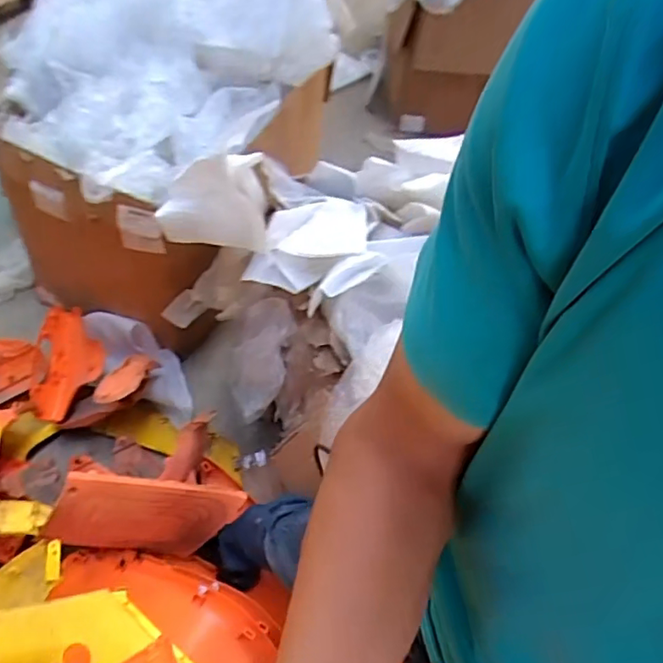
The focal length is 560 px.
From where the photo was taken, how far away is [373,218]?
1.195m

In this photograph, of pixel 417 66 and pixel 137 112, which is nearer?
pixel 137 112

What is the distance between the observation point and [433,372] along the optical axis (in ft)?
0.948

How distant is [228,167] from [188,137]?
0.349 metres

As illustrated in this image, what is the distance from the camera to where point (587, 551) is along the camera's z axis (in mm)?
237

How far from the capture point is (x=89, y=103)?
1245mm

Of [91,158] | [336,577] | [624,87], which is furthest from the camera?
[91,158]

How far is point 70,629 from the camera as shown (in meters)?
0.718

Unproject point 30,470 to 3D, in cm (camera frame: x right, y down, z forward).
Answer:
(-70.4, 32.2, 117.8)

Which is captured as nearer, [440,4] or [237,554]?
[237,554]

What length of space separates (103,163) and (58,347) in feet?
1.587

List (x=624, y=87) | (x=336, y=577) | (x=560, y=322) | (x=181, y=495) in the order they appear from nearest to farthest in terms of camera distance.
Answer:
1. (x=624, y=87)
2. (x=560, y=322)
3. (x=336, y=577)
4. (x=181, y=495)

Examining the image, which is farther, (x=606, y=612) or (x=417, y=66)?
(x=417, y=66)

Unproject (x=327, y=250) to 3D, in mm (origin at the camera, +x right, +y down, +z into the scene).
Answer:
(-17, -154, 1150)

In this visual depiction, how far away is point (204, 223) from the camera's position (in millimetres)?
1035

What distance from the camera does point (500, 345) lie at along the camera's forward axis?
0.256 meters

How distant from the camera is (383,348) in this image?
849 millimetres

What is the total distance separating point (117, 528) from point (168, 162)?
0.791 metres

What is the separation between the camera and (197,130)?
1301 millimetres

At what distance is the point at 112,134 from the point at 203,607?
1.025m

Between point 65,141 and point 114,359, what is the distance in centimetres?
52.8

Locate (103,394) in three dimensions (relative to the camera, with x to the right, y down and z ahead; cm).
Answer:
(-49.2, 13.6, 113.0)

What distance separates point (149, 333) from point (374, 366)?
76.2 cm
